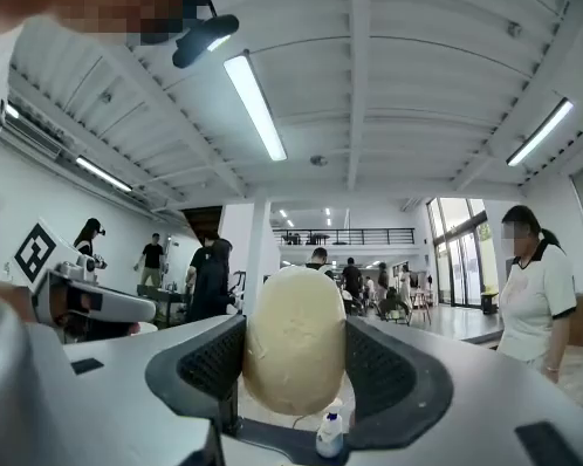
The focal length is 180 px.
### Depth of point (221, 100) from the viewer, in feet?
It's about 4.9 ft away.

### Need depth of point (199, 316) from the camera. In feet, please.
Roughly 4.8 ft.

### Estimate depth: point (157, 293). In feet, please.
The depth is 8.3 ft.

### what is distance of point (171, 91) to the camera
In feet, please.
Estimated at 4.4 ft.

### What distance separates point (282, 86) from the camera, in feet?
About 4.5 ft.

